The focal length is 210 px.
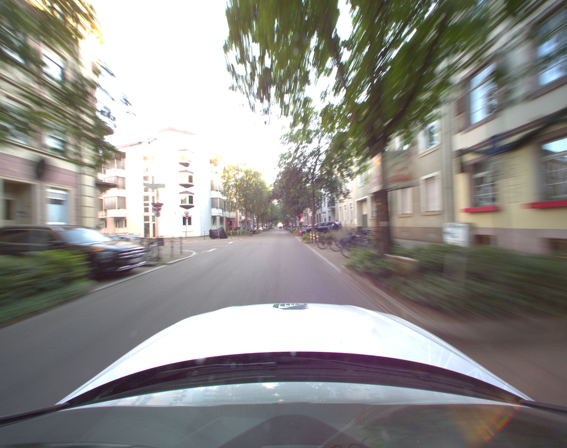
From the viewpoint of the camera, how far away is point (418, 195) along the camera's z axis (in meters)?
13.0

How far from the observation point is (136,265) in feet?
23.3

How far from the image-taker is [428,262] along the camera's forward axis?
4.34 m

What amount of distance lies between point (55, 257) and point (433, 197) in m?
15.5

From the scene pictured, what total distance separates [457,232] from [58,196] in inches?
779

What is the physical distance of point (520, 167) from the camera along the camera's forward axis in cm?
746

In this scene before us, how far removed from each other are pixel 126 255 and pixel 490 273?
9270 millimetres

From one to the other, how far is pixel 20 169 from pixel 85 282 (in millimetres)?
8560

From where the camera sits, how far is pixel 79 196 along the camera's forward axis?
1193 cm

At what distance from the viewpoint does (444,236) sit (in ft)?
35.9

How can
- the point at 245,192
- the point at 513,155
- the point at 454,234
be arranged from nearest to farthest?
the point at 513,155 < the point at 454,234 < the point at 245,192

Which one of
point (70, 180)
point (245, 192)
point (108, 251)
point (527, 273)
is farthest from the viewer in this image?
point (245, 192)

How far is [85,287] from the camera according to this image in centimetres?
513

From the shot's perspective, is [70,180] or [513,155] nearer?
[513,155]

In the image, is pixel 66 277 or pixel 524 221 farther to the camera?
pixel 524 221

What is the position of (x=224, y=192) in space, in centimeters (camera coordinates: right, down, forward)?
(-1169, -556, 3932)

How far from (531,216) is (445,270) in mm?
6124

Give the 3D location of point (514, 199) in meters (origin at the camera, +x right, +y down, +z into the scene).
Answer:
(8.21, -0.83, 7.68)

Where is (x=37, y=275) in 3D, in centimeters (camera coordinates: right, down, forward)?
(-515, 107, 438)

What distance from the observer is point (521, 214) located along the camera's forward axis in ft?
24.5

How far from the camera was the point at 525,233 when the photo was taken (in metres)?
7.32

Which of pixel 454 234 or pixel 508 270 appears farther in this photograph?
pixel 454 234

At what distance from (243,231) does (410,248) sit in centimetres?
2992
